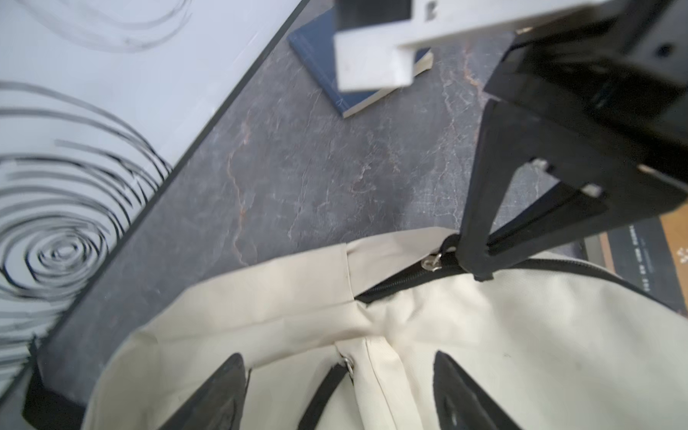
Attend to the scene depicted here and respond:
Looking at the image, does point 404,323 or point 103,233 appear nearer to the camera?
point 404,323

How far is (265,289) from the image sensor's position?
0.210m

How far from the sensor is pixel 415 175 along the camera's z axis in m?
0.273

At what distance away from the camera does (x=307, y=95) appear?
0.347 meters

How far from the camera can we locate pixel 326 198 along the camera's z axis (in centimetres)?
28.0

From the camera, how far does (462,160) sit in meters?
0.270

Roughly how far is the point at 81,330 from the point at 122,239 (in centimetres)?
9.9

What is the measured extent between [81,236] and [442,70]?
47.9cm

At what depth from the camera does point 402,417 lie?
158 millimetres

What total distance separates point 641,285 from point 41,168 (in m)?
0.545

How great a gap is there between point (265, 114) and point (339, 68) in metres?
0.274

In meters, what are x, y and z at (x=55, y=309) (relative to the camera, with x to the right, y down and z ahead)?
(-0.343, 0.105, 0.298)

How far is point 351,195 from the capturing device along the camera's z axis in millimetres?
276

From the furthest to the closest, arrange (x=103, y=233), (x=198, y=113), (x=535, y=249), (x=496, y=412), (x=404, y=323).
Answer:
(x=198, y=113)
(x=103, y=233)
(x=404, y=323)
(x=535, y=249)
(x=496, y=412)

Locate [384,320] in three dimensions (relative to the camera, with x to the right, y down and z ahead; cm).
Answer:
(2.9, 7.1, 18.5)

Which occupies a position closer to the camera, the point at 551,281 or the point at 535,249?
the point at 535,249

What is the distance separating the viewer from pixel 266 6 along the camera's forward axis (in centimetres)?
41.5

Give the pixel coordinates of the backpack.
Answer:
(492, 342)
